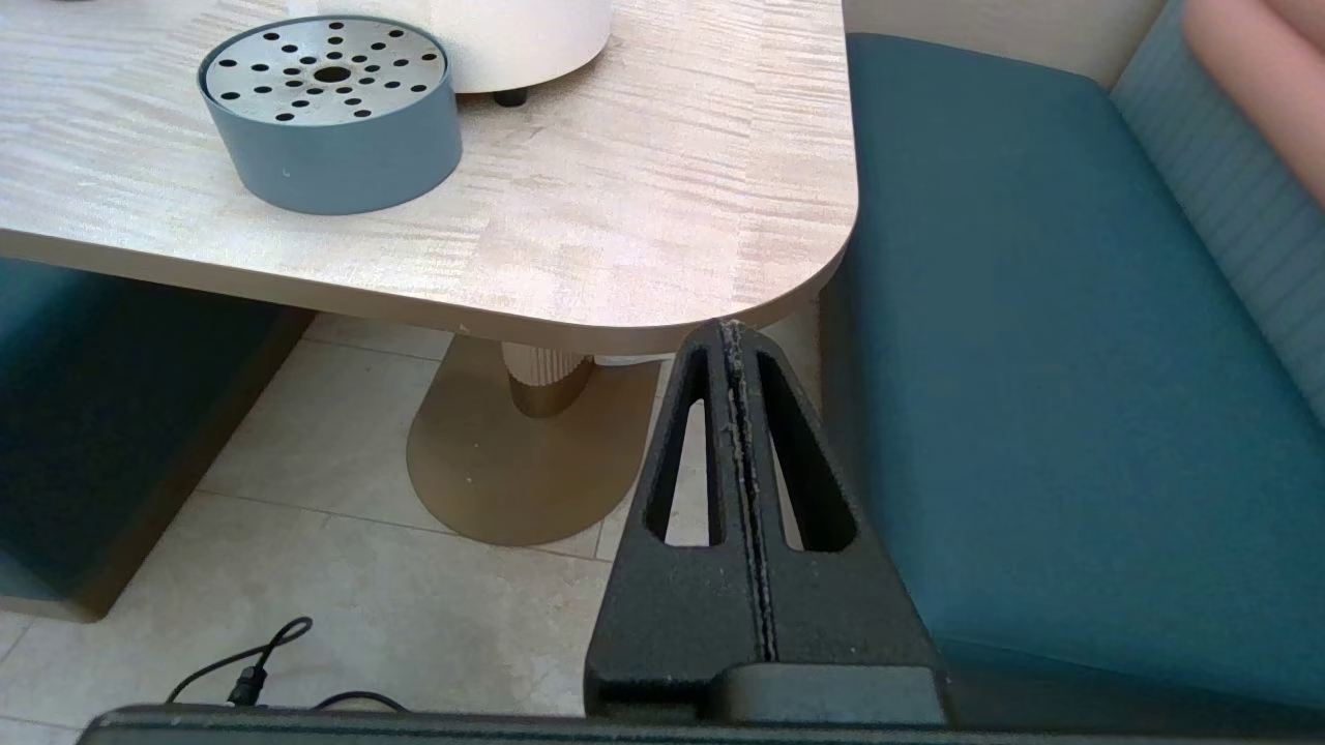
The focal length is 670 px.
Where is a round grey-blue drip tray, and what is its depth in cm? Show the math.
Pixel: (331, 113)
Edges: (219, 135), (454, 93)
Apparent size = √((454 - 219)² + (135 - 93)²) = 239 px
True size ≈ 11.2 cm
Depth = focal length · true size / apparent size = 670 · 11.2 / 239 = 31.4 cm
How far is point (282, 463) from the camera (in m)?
1.02
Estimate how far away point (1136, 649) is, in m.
0.56
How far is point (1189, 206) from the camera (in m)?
1.05
